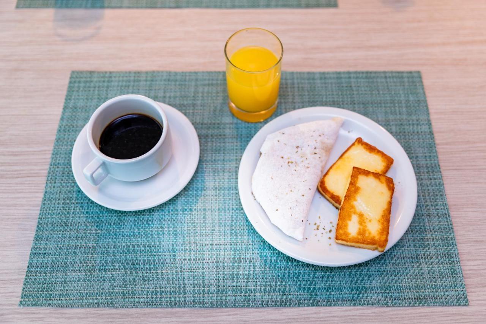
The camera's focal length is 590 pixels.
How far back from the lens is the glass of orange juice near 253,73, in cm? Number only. 64
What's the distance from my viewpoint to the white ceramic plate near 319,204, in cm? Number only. 65
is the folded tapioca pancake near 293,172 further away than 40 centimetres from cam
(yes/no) yes
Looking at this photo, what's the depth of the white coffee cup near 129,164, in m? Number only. 0.60
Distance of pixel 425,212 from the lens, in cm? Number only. 66
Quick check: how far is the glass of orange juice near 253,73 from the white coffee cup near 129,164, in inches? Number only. 7
